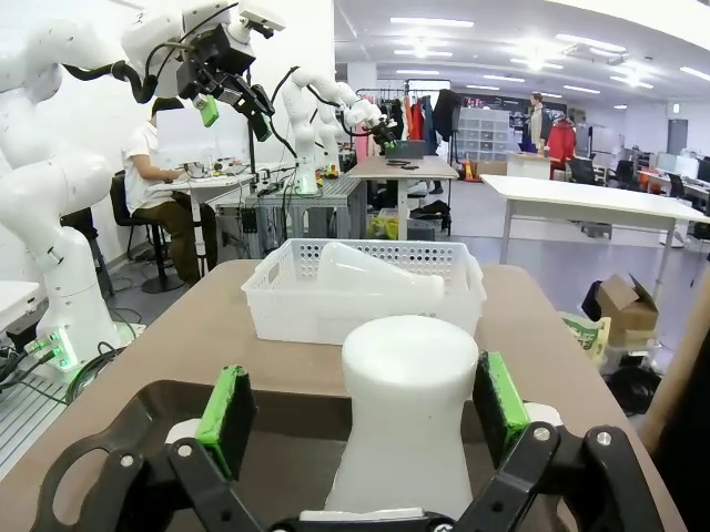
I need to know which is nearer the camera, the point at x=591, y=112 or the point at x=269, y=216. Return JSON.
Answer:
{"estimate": "point at x=269, y=216"}
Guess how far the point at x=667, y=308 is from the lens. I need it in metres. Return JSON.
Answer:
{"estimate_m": 2.39}
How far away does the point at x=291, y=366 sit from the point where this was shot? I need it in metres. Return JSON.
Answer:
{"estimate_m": 0.45}
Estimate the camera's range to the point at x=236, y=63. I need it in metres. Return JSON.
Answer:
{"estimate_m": 0.47}
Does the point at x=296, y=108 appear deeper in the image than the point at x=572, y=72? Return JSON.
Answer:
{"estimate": false}
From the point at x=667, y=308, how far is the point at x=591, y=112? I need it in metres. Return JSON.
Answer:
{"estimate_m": 4.18}
